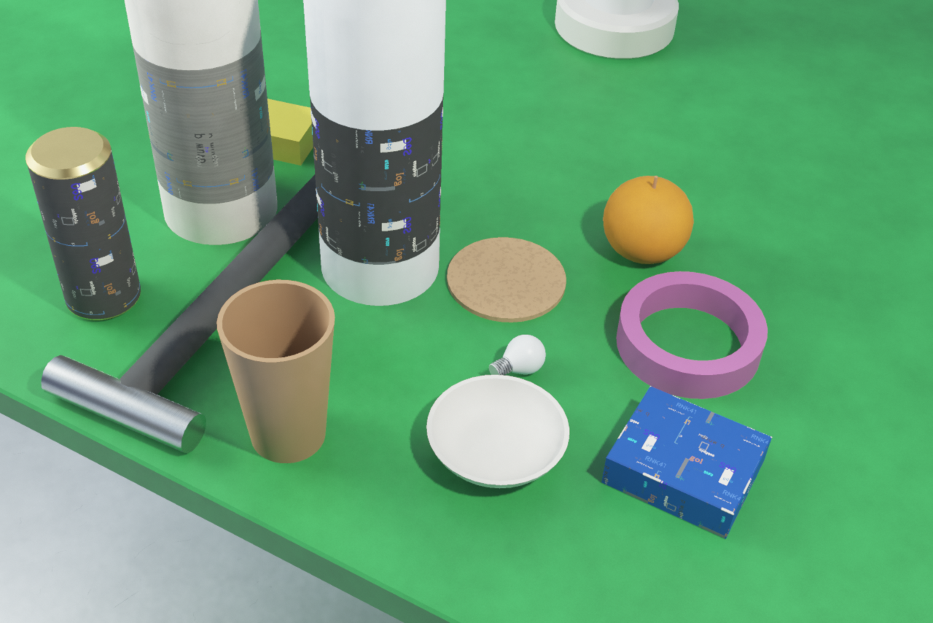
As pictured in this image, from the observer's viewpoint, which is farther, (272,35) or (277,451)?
(272,35)

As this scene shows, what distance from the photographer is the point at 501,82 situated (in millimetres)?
1076

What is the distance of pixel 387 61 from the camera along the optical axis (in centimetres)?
72.2

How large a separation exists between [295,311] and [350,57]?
0.158 m

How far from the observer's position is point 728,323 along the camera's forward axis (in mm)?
862

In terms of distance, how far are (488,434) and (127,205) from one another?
0.360 m

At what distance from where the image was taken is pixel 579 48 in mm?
1113

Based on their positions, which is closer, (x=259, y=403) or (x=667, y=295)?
(x=259, y=403)

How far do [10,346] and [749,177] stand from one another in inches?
23.22

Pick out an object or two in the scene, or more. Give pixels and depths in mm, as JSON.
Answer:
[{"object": "bulb", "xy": [520, 357], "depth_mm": 803}]

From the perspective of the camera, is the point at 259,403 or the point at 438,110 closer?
the point at 259,403

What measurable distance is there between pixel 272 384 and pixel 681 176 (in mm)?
440

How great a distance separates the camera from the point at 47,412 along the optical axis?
0.783 meters

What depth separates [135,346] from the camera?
32.58 inches

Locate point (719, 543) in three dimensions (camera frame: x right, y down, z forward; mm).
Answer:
(155, 141, 727)

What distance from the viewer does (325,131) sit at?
774 mm

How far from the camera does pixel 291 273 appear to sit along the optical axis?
0.886 meters

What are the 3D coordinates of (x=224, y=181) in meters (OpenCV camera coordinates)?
(-0.176, -0.094, 0.866)
